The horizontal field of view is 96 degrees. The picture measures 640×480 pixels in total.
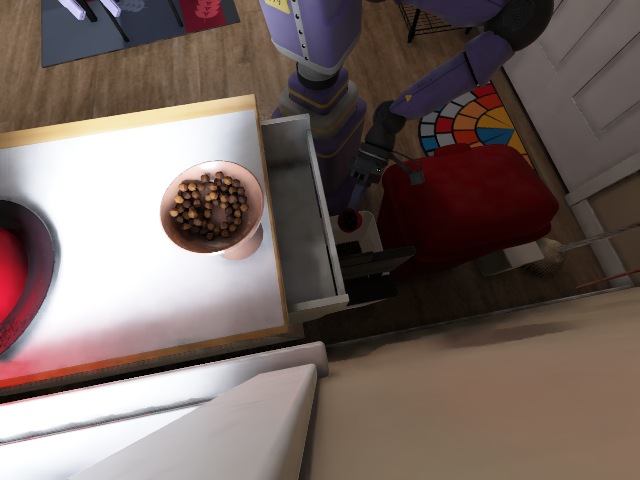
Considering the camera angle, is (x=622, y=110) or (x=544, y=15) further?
(x=622, y=110)

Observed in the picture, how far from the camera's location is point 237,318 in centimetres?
40.0

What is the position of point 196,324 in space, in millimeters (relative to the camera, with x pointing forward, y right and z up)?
(398, -171, -117)

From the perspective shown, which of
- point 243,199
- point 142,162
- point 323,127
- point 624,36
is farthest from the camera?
point 624,36

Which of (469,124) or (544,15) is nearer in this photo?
(544,15)

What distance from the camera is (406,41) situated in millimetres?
1761

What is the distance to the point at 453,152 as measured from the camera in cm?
81.9

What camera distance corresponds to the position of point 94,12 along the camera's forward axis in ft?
6.169

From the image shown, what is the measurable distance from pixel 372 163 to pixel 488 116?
1401mm

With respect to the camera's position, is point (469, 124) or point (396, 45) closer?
point (469, 124)

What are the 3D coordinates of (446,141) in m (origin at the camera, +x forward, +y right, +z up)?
(1.513, 0.666, 0.519)

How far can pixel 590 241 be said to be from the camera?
1.053 metres

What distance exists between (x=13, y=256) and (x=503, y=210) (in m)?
0.927

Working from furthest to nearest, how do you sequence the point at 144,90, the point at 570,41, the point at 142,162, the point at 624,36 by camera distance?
the point at 144,90 → the point at 570,41 → the point at 624,36 → the point at 142,162

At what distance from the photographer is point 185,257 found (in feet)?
1.409

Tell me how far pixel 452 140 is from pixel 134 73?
6.137ft

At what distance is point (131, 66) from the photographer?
1.727 metres

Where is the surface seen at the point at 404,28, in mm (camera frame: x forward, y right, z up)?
(1797, 529, 1323)

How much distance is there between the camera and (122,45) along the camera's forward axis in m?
1.778

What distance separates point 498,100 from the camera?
159.6cm

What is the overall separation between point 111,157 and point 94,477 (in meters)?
0.551

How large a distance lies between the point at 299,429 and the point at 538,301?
150.5cm

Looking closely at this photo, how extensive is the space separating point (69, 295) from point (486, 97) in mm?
1962
